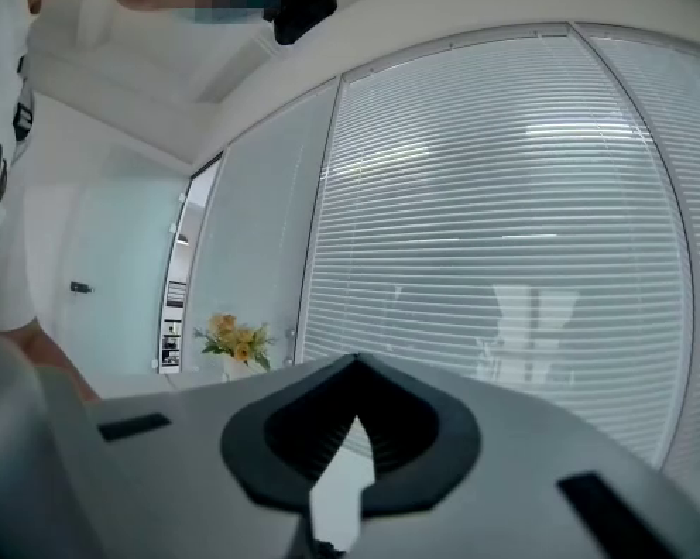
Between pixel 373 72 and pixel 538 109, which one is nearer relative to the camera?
pixel 538 109

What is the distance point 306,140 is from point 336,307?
749 mm

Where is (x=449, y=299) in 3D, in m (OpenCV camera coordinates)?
(0.232, 0.052, 0.470)

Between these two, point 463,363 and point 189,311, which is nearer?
point 463,363

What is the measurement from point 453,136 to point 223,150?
1679 mm

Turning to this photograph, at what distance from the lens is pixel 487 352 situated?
16.17 inches

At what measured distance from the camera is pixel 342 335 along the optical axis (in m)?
0.62

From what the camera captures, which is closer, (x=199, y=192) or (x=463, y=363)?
(x=463, y=363)

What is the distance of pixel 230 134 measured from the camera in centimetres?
136.1

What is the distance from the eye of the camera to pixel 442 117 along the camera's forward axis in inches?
20.10

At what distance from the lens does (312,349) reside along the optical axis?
26.55 inches

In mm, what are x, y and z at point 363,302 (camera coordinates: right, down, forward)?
(37, 66, 596)

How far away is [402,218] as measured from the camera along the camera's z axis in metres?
0.56

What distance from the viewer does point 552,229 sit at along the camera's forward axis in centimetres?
34.6

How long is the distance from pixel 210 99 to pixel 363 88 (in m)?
2.41

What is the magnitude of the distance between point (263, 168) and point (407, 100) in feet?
2.56

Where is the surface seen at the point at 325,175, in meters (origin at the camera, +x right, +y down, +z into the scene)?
(-0.099, -0.386, 0.742)

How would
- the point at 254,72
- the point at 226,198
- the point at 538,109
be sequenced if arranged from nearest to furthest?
1. the point at 538,109
2. the point at 226,198
3. the point at 254,72

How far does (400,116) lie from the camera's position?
595 millimetres

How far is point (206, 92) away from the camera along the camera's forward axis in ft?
5.44

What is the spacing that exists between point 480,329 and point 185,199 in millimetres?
2578

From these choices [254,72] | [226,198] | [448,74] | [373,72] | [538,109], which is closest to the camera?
[538,109]

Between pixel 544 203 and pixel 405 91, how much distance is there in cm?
63.8
